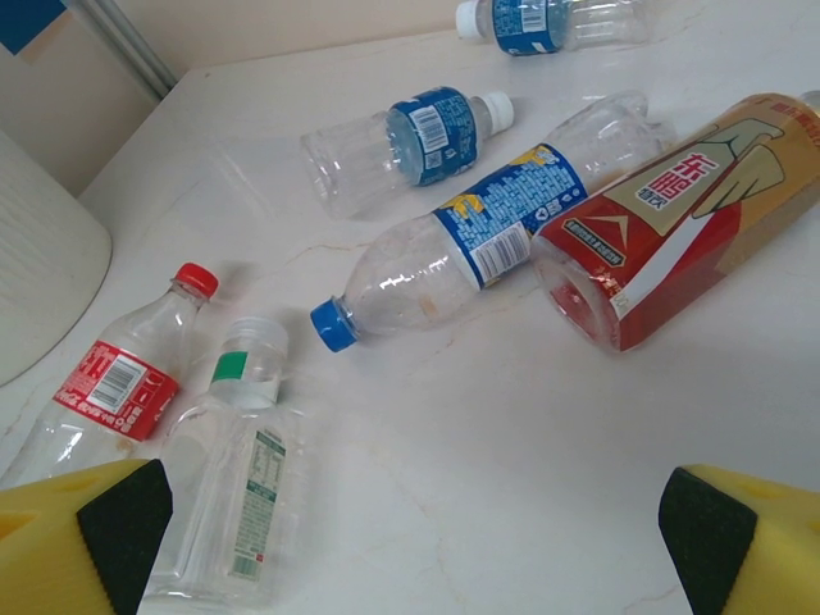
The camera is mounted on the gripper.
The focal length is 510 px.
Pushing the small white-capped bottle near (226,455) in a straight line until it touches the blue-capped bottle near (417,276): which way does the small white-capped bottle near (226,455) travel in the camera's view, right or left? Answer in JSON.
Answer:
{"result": "right"}
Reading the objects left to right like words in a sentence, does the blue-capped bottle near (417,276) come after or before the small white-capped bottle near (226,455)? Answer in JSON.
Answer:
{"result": "after"}
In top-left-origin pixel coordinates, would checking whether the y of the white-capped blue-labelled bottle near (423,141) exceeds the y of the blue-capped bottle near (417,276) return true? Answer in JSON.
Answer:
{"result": "no"}
